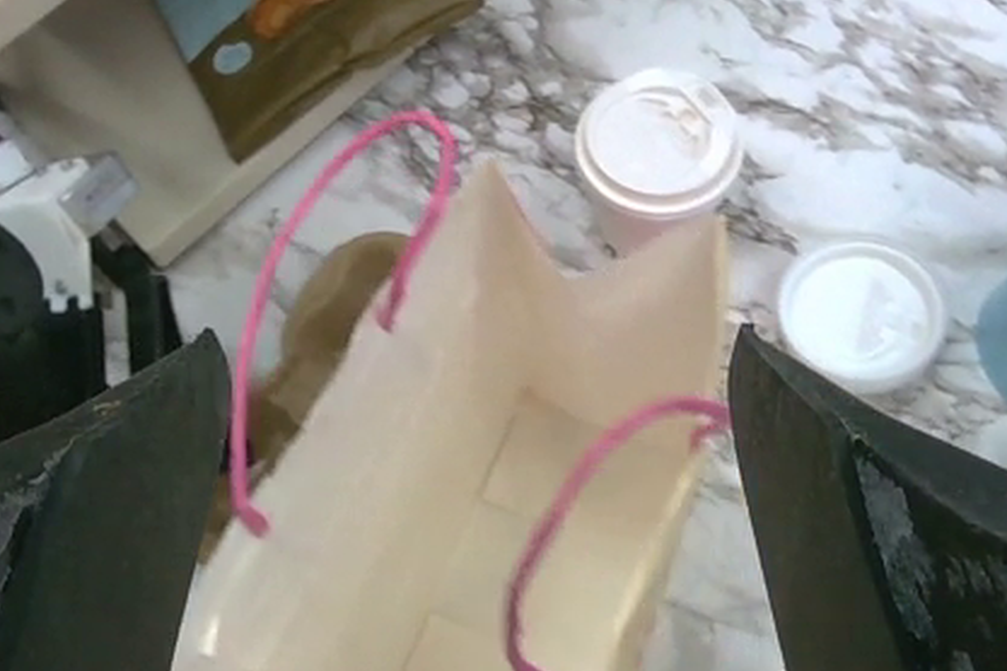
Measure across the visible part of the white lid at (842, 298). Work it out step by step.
True size ≈ 9.1 cm
Edges: (792, 265), (933, 359)
Apparent size = √((933 − 792)² + (359 − 265)²) = 169 px
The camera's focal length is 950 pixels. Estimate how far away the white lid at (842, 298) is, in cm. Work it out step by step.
Depth = focal length × true size ÷ apparent size = 950 × 9.1 ÷ 169 = 51.2 cm
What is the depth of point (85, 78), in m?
0.675
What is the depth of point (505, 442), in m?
0.549
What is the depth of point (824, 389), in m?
0.121
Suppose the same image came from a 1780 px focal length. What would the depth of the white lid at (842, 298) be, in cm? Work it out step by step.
Depth = focal length × true size ÷ apparent size = 1780 × 9.1 ÷ 169 = 95.8 cm
